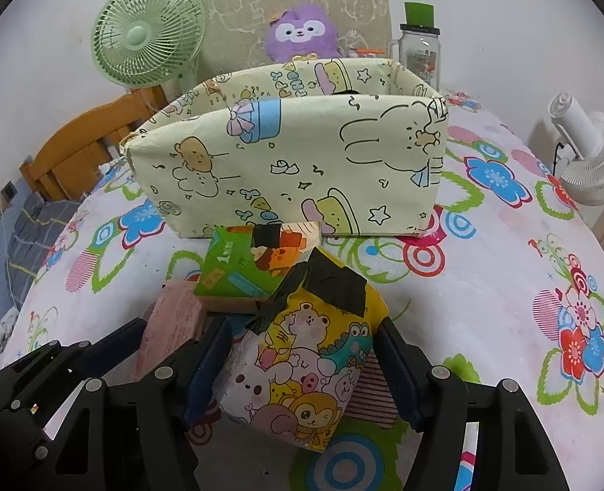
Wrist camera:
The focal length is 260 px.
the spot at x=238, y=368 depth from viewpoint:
7.7 cm.
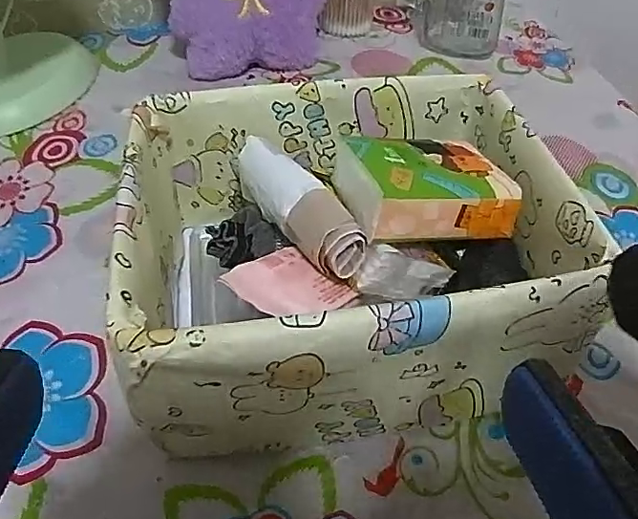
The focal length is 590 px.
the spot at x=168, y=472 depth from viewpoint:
25.0 cm.
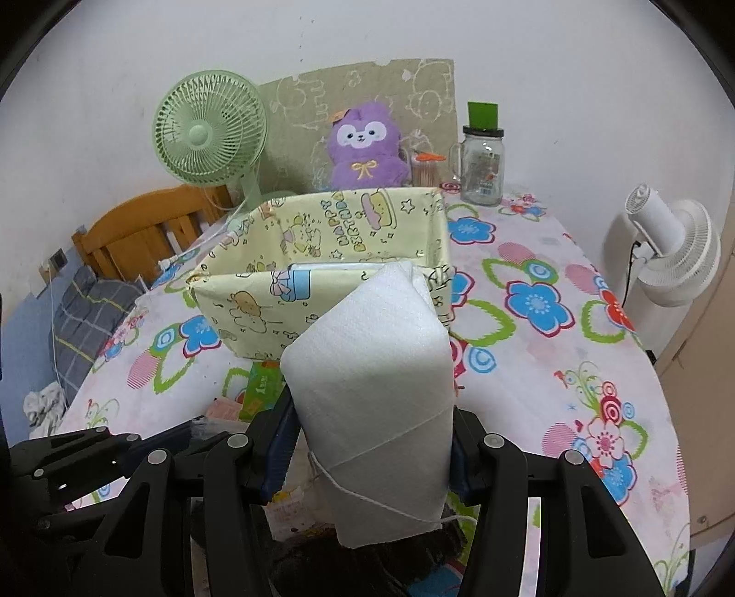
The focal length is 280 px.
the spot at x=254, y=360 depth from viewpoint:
25.5 cm.
